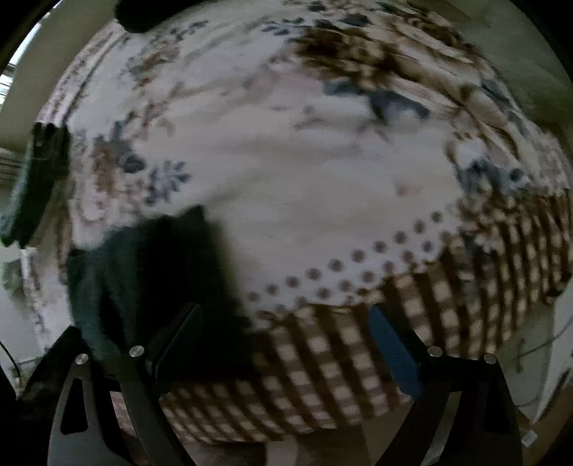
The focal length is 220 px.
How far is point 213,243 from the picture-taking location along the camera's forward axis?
0.213 m

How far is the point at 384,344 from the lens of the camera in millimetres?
93

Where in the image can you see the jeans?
[150,271]

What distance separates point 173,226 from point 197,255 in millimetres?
46

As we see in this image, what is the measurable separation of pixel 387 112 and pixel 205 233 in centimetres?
22.0

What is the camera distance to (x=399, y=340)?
0.078 metres

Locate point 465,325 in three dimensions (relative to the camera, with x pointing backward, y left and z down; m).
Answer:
(-0.147, -0.174, 0.080)

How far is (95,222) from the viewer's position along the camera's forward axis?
27.4 cm

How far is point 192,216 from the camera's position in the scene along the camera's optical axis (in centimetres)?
21.9

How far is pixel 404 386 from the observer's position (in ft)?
0.213

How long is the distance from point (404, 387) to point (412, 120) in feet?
0.706

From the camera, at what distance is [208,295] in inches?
8.33

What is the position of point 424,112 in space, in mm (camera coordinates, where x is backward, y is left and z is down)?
(-157, -140, -129)

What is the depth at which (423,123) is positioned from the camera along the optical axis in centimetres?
15.9
